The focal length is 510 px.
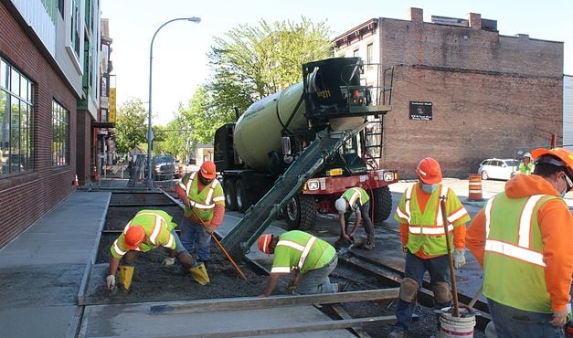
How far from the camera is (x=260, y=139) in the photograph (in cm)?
1341

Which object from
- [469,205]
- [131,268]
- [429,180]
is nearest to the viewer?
[429,180]

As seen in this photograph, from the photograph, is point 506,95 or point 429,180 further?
point 506,95

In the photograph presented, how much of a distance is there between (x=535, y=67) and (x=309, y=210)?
36.6 m

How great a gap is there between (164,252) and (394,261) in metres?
3.89

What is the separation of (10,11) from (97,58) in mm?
24590

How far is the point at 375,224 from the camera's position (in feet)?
40.1

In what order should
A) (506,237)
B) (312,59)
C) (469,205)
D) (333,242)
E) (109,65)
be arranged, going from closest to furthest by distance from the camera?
(506,237) → (333,242) → (469,205) → (312,59) → (109,65)

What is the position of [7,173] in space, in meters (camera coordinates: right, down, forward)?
(-4.86, 0.07, 8.86)

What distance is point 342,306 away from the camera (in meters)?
5.97

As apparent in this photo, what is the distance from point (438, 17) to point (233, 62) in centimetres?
1851

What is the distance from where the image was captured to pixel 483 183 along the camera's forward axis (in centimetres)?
3127

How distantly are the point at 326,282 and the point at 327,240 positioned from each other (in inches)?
164

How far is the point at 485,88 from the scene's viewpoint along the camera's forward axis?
129 feet

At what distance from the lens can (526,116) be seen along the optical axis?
4009 cm

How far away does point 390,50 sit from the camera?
37.0 meters

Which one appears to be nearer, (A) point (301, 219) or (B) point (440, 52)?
(A) point (301, 219)

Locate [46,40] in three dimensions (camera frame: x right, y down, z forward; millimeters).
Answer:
(-5201, -2779, 11000)

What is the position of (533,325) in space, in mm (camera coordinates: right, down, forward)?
(1375, 873, 2832)

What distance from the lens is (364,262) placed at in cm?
834

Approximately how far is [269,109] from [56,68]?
583 centimetres

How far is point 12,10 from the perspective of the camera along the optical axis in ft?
26.7
